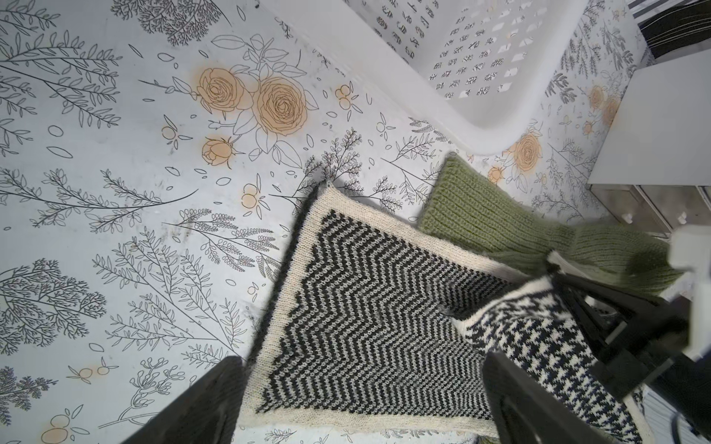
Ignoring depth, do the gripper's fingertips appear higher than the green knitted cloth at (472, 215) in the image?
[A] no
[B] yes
A
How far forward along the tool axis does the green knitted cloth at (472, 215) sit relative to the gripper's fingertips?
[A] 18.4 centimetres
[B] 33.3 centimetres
A
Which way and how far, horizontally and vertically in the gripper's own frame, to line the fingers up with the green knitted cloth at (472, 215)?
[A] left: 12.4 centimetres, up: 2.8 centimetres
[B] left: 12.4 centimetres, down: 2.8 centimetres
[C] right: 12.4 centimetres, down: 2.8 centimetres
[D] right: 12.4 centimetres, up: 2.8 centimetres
C
